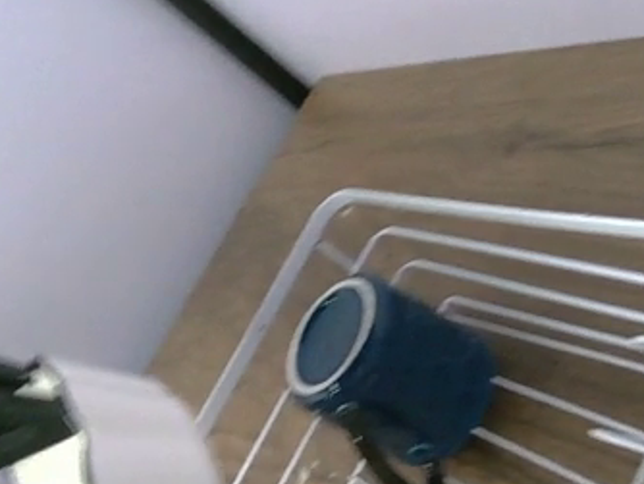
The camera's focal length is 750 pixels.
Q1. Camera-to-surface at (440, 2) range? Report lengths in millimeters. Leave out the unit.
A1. 618

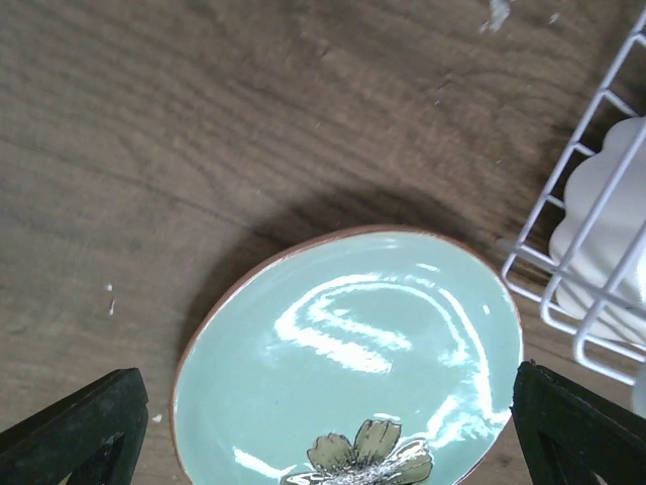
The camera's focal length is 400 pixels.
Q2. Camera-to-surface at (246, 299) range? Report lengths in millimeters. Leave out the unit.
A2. 180

